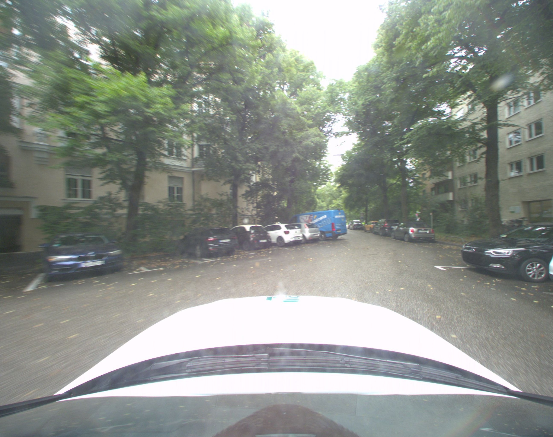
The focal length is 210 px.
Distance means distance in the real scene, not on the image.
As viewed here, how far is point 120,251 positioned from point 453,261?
38.6 ft

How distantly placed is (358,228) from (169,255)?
29.3 m

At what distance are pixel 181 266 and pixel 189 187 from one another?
1361cm

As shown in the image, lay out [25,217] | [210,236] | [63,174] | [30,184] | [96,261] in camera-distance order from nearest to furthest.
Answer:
[96,261], [210,236], [30,184], [63,174], [25,217]

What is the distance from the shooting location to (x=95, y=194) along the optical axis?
574 inches

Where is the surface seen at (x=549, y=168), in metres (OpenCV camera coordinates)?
(20.91, -3.77, 16.07)

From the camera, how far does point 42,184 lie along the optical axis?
12.9m

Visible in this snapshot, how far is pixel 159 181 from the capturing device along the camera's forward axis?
17.4 metres

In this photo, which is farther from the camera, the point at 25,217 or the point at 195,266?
the point at 25,217

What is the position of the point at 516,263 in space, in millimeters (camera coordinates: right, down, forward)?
(5926, 1137, 5189)

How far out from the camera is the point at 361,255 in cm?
888

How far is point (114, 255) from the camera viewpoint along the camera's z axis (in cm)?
664

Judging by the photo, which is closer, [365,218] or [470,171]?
[470,171]

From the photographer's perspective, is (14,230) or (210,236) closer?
(210,236)

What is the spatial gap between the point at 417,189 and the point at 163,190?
32675 millimetres

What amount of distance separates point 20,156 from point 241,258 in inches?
601

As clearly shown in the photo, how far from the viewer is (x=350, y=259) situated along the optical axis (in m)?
7.98

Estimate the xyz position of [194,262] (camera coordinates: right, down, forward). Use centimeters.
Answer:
(-341, 178, 818)

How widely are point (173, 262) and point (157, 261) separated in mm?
997

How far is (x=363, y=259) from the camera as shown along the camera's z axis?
7.91 meters

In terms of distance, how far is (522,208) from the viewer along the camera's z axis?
18.3 m

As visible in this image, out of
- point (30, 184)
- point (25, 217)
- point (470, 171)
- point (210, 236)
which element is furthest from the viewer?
point (470, 171)

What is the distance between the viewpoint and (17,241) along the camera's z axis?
1966cm
